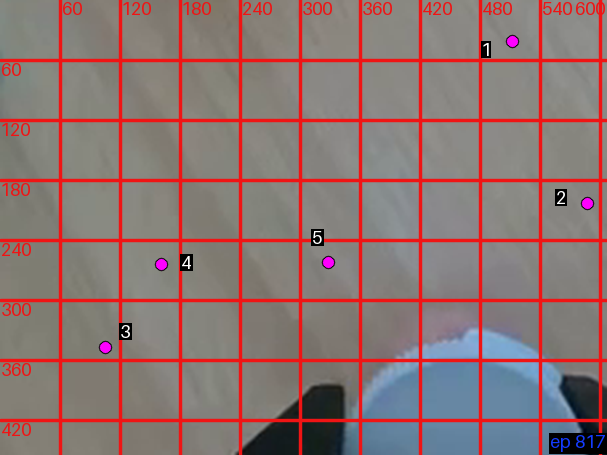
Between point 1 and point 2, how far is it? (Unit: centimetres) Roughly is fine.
3 centimeters
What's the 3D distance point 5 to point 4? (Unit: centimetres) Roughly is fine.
3 centimeters
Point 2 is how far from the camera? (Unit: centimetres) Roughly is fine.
15 centimeters
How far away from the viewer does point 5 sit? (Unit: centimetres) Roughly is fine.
15 centimeters
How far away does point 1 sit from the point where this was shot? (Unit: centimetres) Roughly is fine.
15 centimeters
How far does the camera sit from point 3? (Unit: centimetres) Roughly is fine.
16 centimeters
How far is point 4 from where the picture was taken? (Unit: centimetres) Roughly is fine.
16 centimeters
